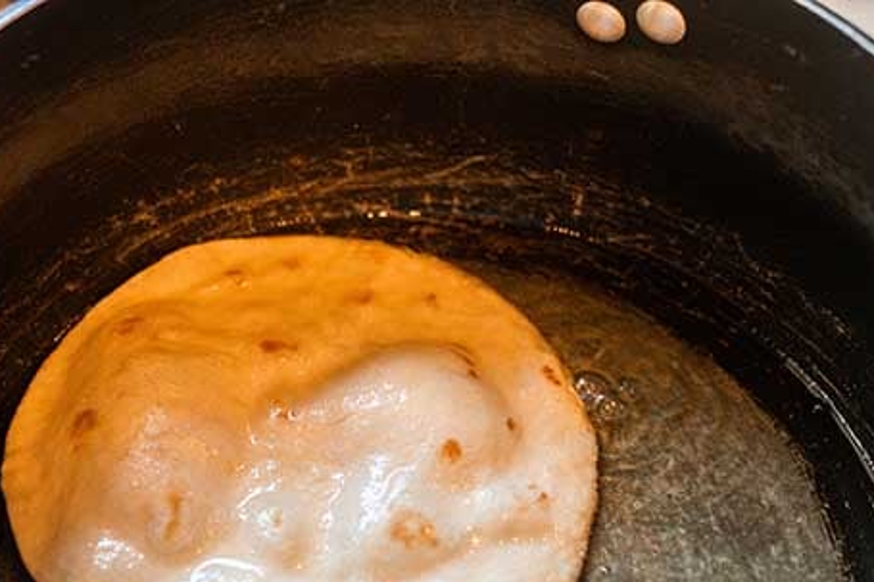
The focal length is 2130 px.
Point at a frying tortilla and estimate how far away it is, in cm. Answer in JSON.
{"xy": [302, 473], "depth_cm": 52.4}
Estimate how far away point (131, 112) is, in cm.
55.9
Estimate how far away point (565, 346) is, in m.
0.568
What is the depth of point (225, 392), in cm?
53.5
